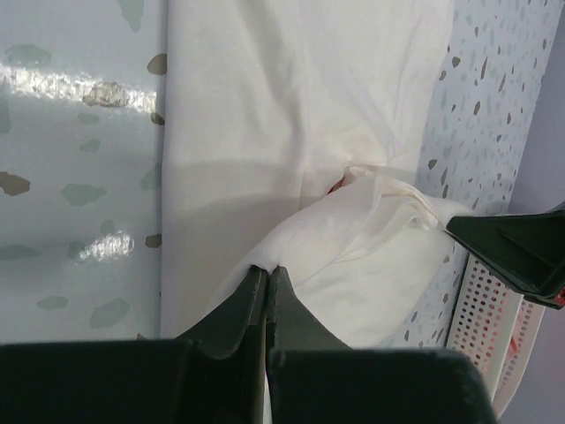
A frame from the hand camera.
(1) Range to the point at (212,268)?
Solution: roughly 7.9 inches
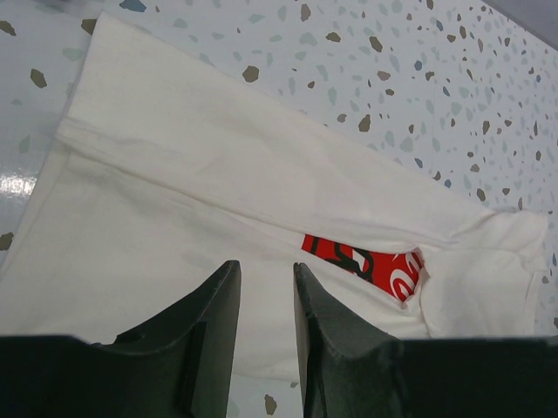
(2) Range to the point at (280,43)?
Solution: roughly 13.3 inches
